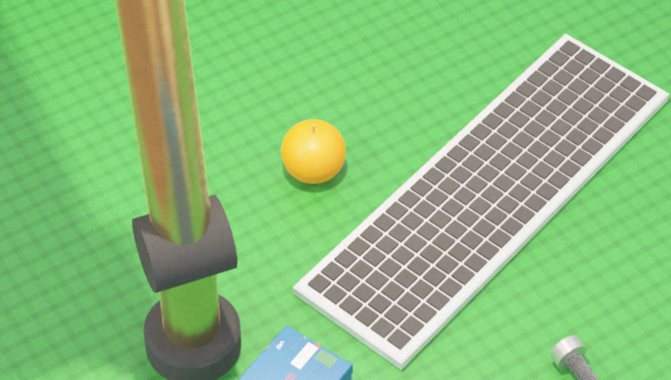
**I'm wondering how far the surface at (259, 318) is from the keyboard near (479, 200). [metres] Number only.**
0.24

**Estimate depth: the keyboard near (479, 200). [metres] Number only.**
1.69

**does the surface at (460, 136) sit further than 1 m away from the lens
Write 1 for yes and 0 for no.**
1

**Is the surface at (399, 273) less than 0.8 m from the camera? Write 1 for yes and 0 for no.**
0

